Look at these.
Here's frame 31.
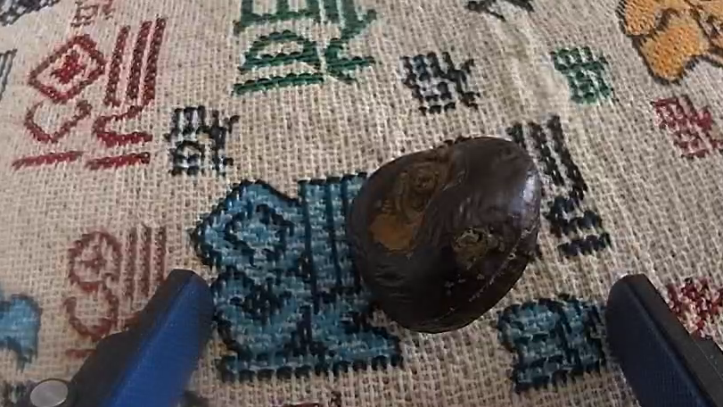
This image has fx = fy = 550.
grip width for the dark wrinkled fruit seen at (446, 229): 3.8 cm.
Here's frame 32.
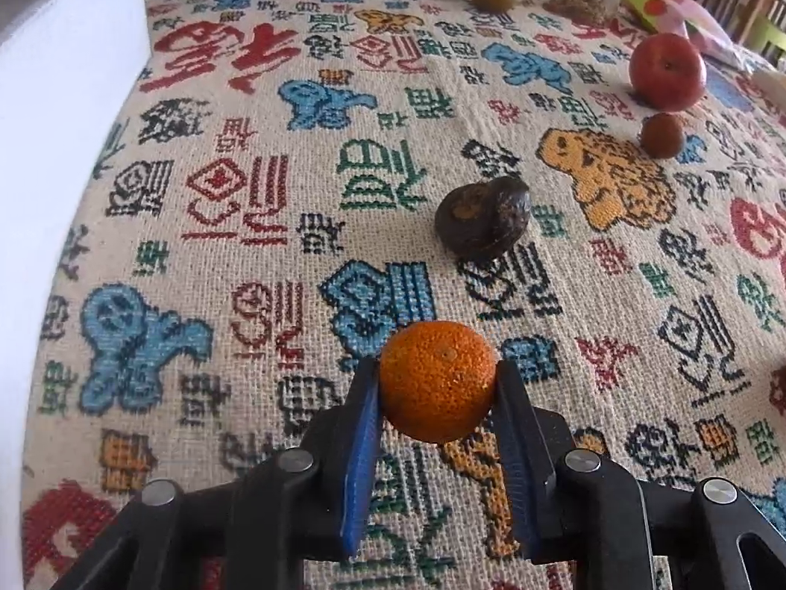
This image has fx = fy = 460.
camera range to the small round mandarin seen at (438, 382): 10.7 cm.
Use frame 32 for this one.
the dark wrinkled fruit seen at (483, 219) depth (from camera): 18.5 cm.
